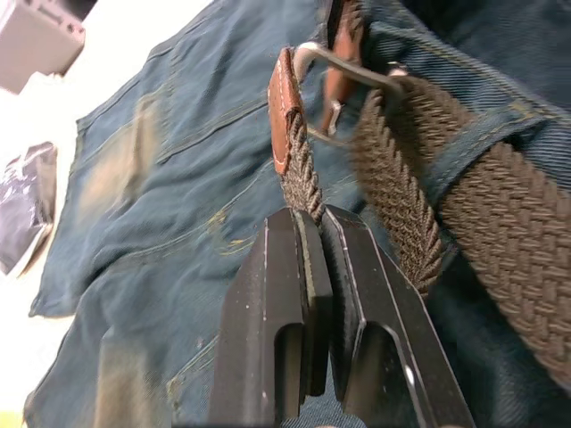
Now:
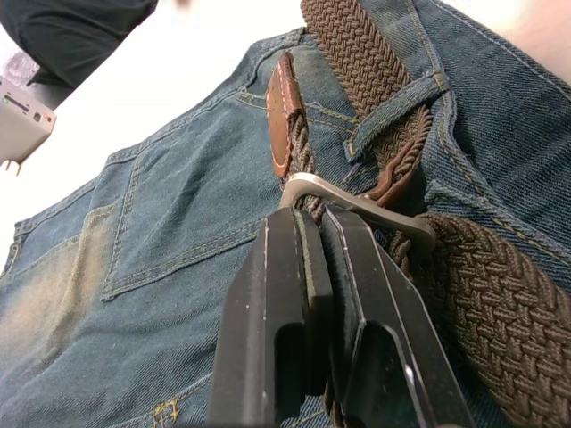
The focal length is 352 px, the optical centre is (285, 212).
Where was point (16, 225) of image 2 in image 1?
[76, 122]
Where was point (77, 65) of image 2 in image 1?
out of view
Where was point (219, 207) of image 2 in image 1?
[245, 79]
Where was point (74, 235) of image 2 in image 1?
[127, 122]
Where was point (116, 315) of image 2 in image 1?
[171, 170]
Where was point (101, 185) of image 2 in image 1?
[146, 76]
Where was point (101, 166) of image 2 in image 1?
[141, 63]
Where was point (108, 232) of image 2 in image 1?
[156, 113]
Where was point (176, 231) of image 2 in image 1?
[212, 103]
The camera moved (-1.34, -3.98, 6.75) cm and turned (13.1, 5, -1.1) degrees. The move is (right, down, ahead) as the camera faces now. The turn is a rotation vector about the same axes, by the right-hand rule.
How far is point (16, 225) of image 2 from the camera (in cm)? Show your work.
Same point in image 1: (76, 122)
Lens distortion: small
Without the rotation = (76, 122) rotated by (-13.1, -5, 1.1) degrees = (41, 197)
Disparity in y = 197 - 225 = -28 px
Pixels from centre = 197 - 212 = -15 px
Depth = (focal length × move down - pixels from centre × move ahead) / disparity = (352 × (-3.98) - (-15) × 6.75) / (-28) = (-1400.96 - (-101.25)) / (-28) = -1299.71 / (-28) = 46.4 cm
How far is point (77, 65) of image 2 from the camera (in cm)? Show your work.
Same point in image 1: out of view, so can't triangulate
Estimated depth ≈ 79.6 cm
